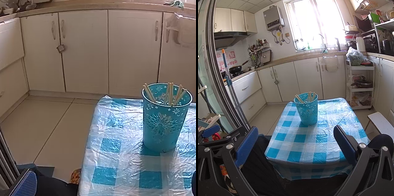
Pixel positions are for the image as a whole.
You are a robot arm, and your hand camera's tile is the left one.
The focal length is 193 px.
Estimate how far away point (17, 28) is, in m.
1.239
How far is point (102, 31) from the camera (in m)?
1.247
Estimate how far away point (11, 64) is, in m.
1.295
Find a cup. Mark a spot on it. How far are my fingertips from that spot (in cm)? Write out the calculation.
Where the fingertips would meet: pixel (112, 166), depth ≈ 13.1 cm
Cup: pixel (165, 121), depth ≈ 45.0 cm
Forward = object depth - fingertip depth = 45.0 - 13.1 = 31.9 cm
Right of the fingertips ≈ 12.6 cm
Down from the fingertips ≈ -2.1 cm
Total distance = √(forward² + right² + down²) = √(31.9² + 12.6² + (-2.1)²) = 34.4 cm
